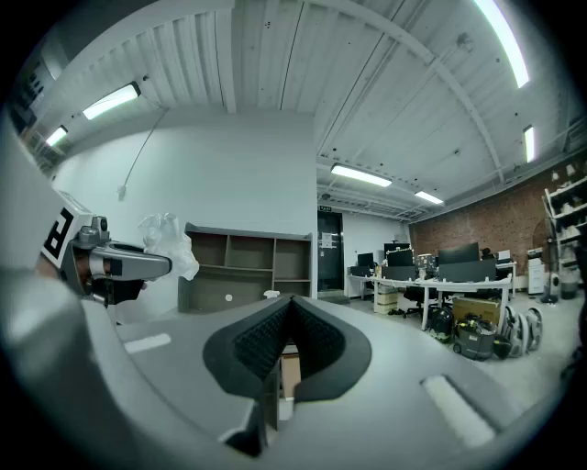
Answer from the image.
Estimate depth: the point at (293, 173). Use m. 1.196 m
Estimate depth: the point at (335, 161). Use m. 2.276 m
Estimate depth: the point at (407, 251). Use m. 1.997 m
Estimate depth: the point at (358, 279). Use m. 3.228 m
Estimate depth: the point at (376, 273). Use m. 2.705 m
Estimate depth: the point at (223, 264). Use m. 0.902 m
